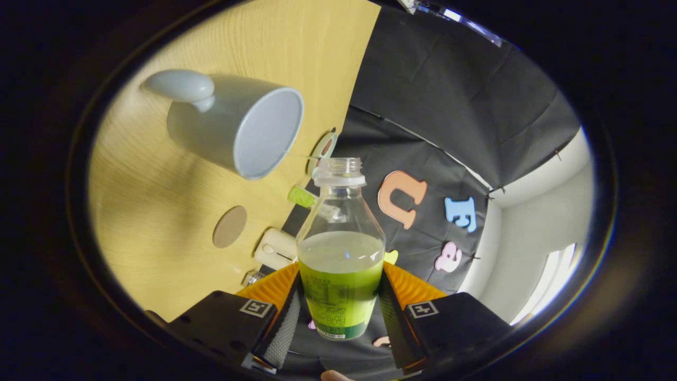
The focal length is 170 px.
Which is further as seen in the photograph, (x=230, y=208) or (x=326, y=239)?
(x=230, y=208)

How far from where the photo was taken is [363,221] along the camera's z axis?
0.341ft

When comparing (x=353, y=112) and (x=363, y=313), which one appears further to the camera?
(x=353, y=112)

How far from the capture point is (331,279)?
9.0 centimetres

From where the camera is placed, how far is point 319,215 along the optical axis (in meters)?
0.105

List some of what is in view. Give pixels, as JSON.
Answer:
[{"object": "pale grey cup", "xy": [232, 124]}, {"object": "clear plastic bottle", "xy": [341, 254]}, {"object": "round disc", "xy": [323, 151]}, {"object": "round brown coaster", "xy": [230, 226]}, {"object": "wooden table", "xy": [174, 222]}]

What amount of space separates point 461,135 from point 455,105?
0.239m

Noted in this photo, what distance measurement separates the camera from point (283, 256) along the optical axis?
48.8 centimetres

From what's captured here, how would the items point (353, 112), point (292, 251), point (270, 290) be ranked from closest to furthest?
point (270, 290), point (292, 251), point (353, 112)

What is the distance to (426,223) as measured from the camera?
0.898 meters

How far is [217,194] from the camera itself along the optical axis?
22.9cm

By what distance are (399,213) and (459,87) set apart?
849 millimetres

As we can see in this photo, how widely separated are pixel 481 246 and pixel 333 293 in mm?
1513

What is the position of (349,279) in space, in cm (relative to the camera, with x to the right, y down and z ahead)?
(0.4, 5.8, 9.0)

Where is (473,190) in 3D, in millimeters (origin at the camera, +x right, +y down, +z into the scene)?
(989, -27, 1012)

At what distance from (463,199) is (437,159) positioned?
1.293 ft

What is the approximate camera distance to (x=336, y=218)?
0.102 meters

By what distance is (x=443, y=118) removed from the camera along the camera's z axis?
0.728 m
